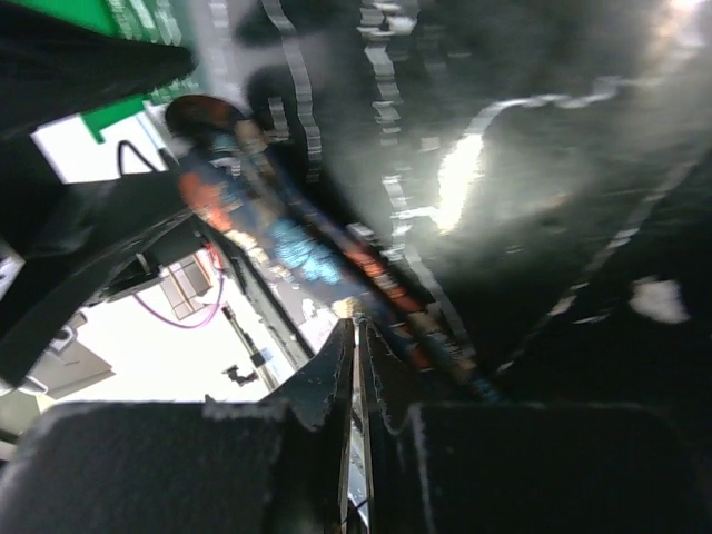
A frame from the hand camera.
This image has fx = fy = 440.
The spot at (22, 255) is it farther from camera than the spot at (552, 100)? Reply YES or NO.
YES
The spot at (62, 364) nearer to the lens than the spot at (401, 108)? Reply YES or NO.
NO
The spot at (88, 45) closer than 27 cm to the lens? Reply YES or NO.
YES
Depth estimate for the spot at (59, 144), please. I need it in cm.
65.7
